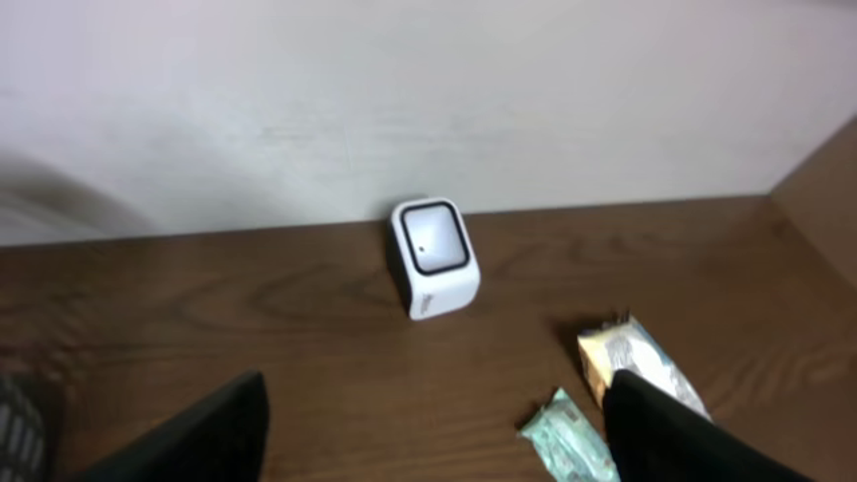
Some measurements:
The TCP must translate sideways to align with the green packet located at (569,446), by six inches right.
In the gripper's frame, the green packet located at (569,446) sits relative to its pointing line, up or down, at twelve inches down.
Only counting the approach direction, the green packet located at (569,446) is forward of the fingertip plane by nine inches.
